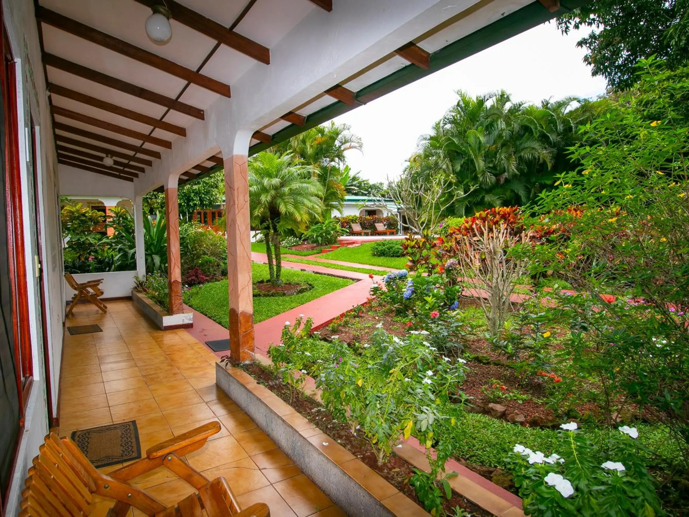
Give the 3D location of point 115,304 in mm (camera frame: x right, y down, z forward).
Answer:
(-5445, 1093, 9849)

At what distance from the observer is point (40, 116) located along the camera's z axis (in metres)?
3.86

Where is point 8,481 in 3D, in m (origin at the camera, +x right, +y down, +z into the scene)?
(-1.08, 0.71, 1.32)

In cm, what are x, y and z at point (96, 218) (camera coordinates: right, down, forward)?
(-704, -113, 1176)

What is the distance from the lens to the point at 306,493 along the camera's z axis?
282 centimetres

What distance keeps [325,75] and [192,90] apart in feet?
7.78

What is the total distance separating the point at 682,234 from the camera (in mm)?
2242

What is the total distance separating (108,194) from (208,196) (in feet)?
32.5

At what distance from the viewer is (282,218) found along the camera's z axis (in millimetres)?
10380

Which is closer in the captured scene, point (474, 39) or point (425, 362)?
point (474, 39)

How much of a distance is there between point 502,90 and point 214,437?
20.3m

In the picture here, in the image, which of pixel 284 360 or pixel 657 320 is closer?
pixel 657 320

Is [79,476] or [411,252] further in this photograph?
[411,252]

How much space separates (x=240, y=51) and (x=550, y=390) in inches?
155

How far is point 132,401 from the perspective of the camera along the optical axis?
14.3 ft

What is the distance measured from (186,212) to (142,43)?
1596 cm

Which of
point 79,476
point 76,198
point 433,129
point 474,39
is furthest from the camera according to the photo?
point 433,129

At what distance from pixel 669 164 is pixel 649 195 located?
0.60 ft

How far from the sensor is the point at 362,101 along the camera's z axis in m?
3.98

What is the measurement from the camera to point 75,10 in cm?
350

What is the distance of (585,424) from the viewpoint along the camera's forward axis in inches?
116

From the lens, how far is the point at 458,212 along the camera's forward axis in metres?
18.9

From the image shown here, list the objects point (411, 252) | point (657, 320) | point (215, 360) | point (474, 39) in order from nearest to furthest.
point (657, 320) → point (474, 39) → point (215, 360) → point (411, 252)
